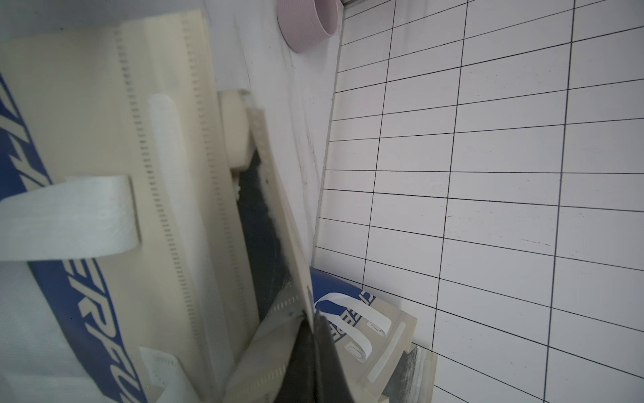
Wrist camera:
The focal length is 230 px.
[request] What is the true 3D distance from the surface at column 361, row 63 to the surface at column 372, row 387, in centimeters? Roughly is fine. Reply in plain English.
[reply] The real-world distance between the surface at column 361, row 63 and the surface at column 372, row 387 is approximately 66 centimeters.
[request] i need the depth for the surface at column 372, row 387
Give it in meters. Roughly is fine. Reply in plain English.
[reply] The range from the camera to the surface at column 372, row 387 is 0.30 meters.
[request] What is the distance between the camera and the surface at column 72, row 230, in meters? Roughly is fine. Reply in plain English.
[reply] The z-distance from the camera to the surface at column 72, row 230 is 0.08 meters.
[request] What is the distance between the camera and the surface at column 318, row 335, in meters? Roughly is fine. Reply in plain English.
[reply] From the viewpoint of this photo, the surface at column 318, row 335 is 0.08 meters away.
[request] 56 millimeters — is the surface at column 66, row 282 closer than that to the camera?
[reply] no
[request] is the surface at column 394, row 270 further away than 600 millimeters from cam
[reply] no
